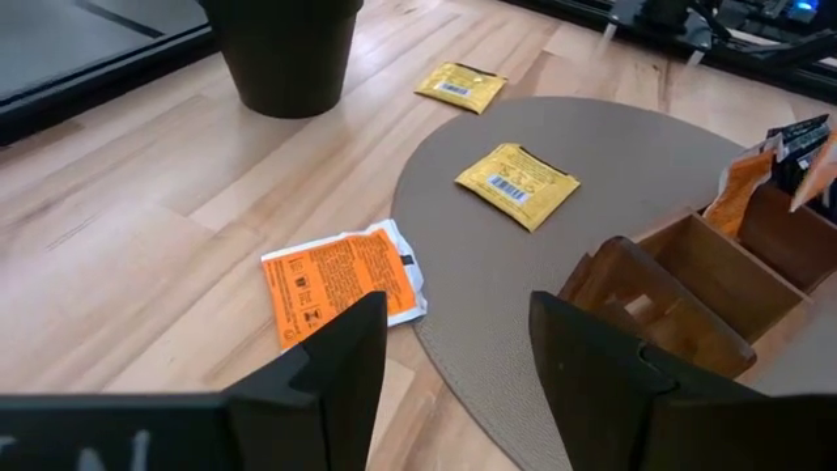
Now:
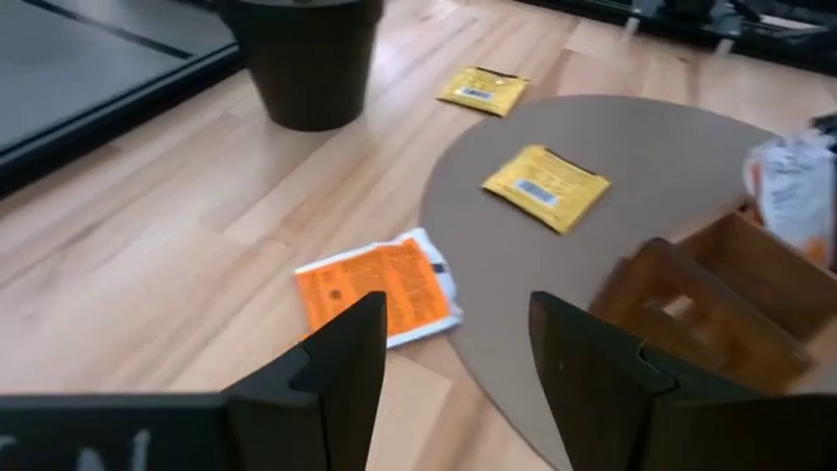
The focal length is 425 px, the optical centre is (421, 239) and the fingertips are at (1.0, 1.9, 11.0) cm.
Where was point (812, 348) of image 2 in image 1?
[755, 346]
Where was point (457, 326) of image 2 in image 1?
[423, 318]
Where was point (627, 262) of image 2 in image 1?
[591, 260]
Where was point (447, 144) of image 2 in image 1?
[423, 138]
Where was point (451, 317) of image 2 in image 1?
[417, 308]
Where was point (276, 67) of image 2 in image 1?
[251, 52]
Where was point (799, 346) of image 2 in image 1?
[746, 344]
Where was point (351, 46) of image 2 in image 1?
[329, 36]
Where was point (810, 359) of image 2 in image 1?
[753, 357]
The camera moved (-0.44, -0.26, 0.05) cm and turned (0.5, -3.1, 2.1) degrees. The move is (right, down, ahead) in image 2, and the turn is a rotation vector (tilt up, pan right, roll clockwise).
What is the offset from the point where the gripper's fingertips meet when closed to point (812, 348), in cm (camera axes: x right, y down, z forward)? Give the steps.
In image 1: (755, 346)
Lens distortion: small, but the parallax is too slight for a reliable depth
Depth by eye ≈ 17.1 cm
Right of the camera ≈ 16.0 cm
Down from the camera ≈ 4.5 cm
From the fingertips = (right, down, depth) - fingertips = (16.0, 4.5, 17.1) - (1.0, 1.9, 11.0) = (15.0, 2.6, 6.1) cm
Would closing now pinch that exact spot? no
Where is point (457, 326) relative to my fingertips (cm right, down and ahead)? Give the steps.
In image 1: (423, 318)
Lens distortion: small
Without the rotation = (423, 318) rotated by (-0.5, 3.1, -2.1) degrees = (449, 321)
Parallax in x = 449 - 457 = -8 px, too small to triangulate
Depth by eye ≈ 22.0 cm
Right of the camera = (x - centre x) · depth / focal length = (457 - 421) · 22.0 / 425 = 1.9 cm
Down from the camera = (y - centre y) · depth / focal length = (326 - 239) · 22.0 / 425 = 4.5 cm
From the fingertips = (right, down, depth) - fingertips = (1.9, 4.5, 22.0) - (1.0, 1.9, 11.0) = (0.9, 2.6, 11.0) cm
Would closing now pinch that exact spot? no
